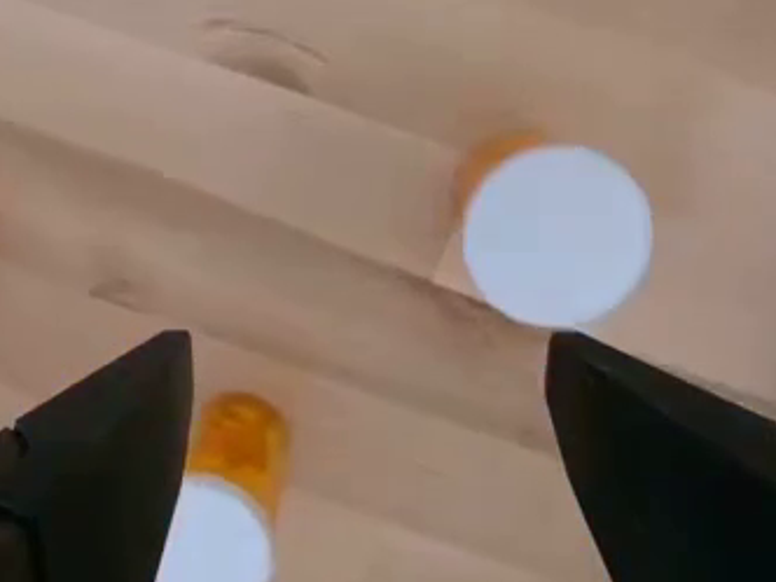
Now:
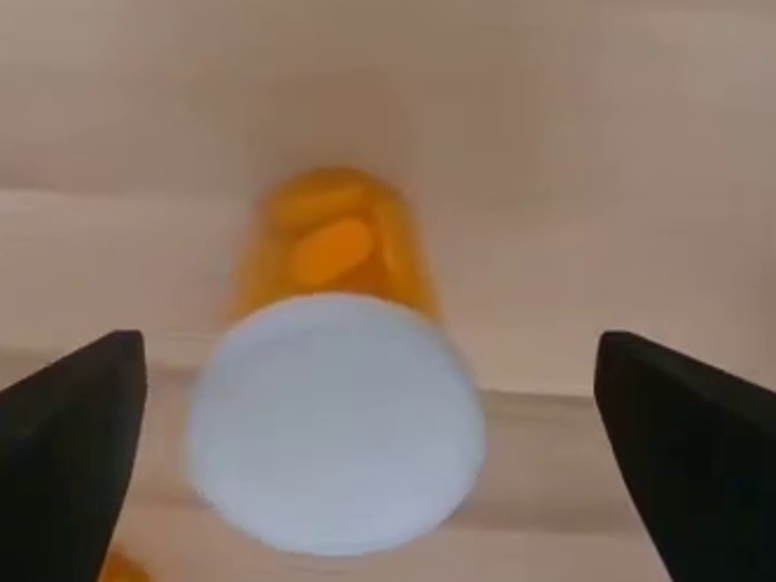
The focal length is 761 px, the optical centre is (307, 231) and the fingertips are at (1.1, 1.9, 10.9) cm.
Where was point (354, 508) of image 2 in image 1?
[561, 288]
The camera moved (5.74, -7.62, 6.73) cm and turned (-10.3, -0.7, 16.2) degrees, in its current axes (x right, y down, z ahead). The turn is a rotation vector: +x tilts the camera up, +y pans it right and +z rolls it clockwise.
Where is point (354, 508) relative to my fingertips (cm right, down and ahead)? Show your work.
In image 1: (561, 288)
Lens distortion: small
Without the rotation = (561, 288) rotated by (10.3, 0.7, -16.2) degrees = (561, 77)
Parallax in y = 77 - 508 = -431 px
Pixels from centre = 77 - 231 = -154 px
Depth = (focal length * move down - pixels from centre * move ahead) / parallax = (761 * (-7.62) - (-154) * 6.73) / (-431) = (-5798.82 - (-1036.42)) / (-431) = -4762.4 / (-431) = 11.0 cm
Right of the camera = (x - centre x) * depth / focal length = (354 - 307) * 11.0 / 761 = 0.7 cm
Down from the camera = (y - centre y) * depth / focal length = (508 - 231) * 11.0 / 761 = 4.0 cm
From the fingertips = (right, down, depth) - fingertips = (0.7, 4.0, 11.0) - (1.1, 1.9, 10.9) = (-0.4, 2.1, 0.1) cm
Between the fingers? no
